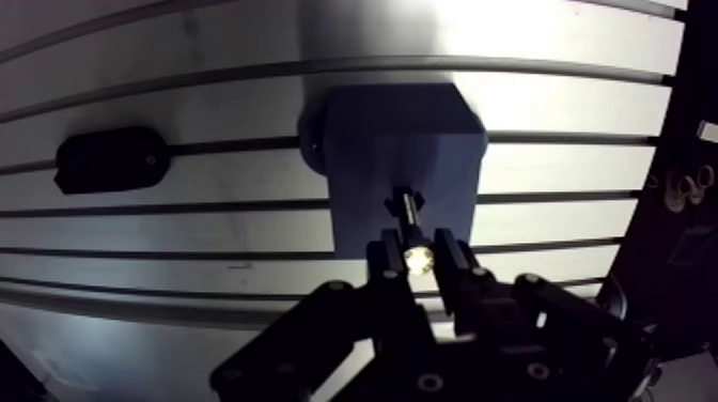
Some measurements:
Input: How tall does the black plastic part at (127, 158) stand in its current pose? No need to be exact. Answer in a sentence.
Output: It stands 3 centimeters high.
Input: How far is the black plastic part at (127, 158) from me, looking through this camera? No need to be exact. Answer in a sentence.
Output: It's 26 centimeters away.
